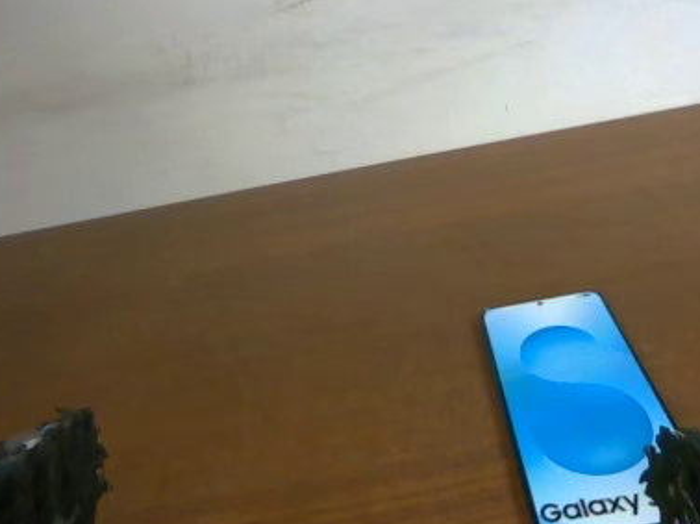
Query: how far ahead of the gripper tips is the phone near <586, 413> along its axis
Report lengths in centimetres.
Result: 16.0 centimetres
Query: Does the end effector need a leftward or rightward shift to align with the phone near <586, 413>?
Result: right
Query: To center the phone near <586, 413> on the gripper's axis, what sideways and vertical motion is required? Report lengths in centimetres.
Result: 9.9 centimetres right, 13.6 centimetres down
